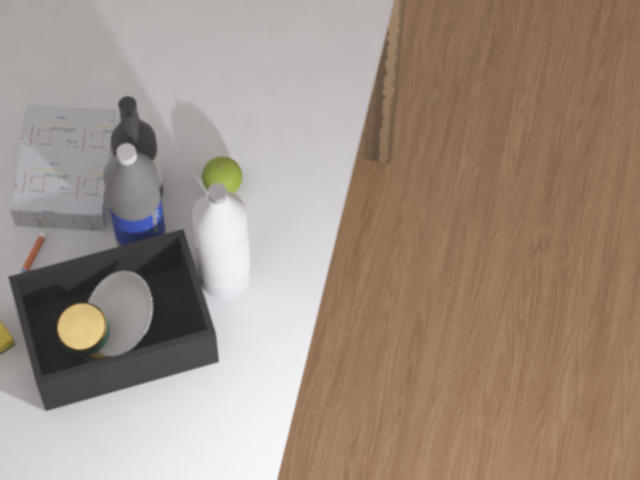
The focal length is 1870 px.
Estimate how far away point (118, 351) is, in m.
3.075
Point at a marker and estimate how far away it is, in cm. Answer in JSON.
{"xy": [34, 252], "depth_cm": 321.5}
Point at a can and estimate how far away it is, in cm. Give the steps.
Location: (83, 329)
Opposite edges: (64, 310), (101, 347)
Size in the image = √((101 − 64)² + (347 − 310)²) = 52 px
True size ≈ 8.8 cm
Distance from the camera = focal length × true size / size in the image = 1870 × 8.8 / 52 = 316.5 cm
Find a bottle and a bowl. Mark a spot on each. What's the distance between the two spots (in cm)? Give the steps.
Bottle: at (221, 242), depth ≈ 299.6 cm
Bowl: at (123, 310), depth ≈ 311.5 cm
Gap across the image ≈ 20.4 cm
Depth gap = 311.5 − 299.6 = 11.9 cm
Straight-line distance = √(gap across the image² + depth gap²) = √(20.4² + 11.9²) = 23.6 cm
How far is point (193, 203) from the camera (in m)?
3.273
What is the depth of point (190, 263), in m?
3.089
